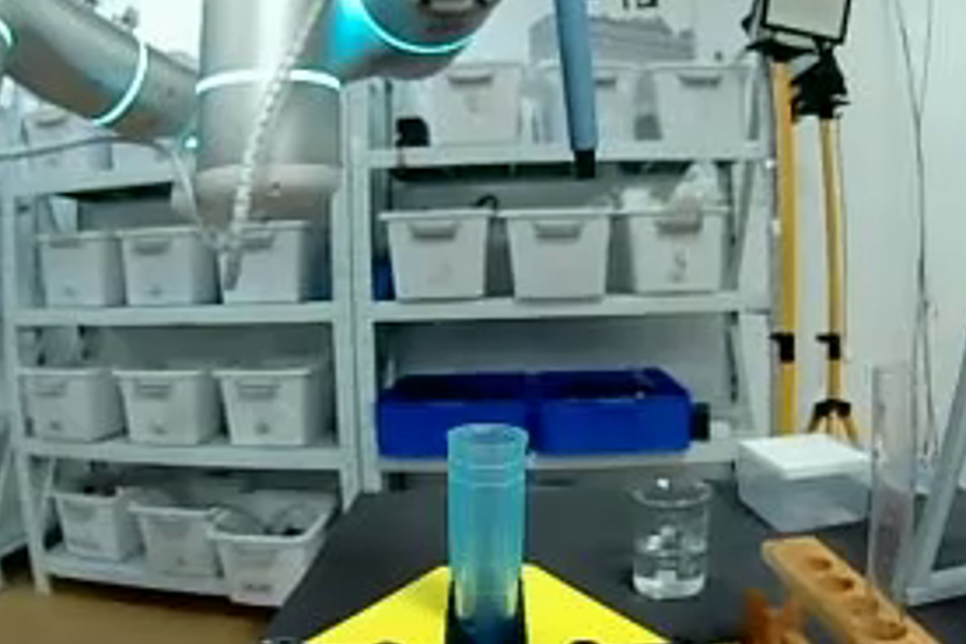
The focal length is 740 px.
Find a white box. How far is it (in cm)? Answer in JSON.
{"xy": [432, 243], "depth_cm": 193.3}
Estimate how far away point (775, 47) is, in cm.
177.7
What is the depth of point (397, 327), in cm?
254.7
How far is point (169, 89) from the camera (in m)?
0.676
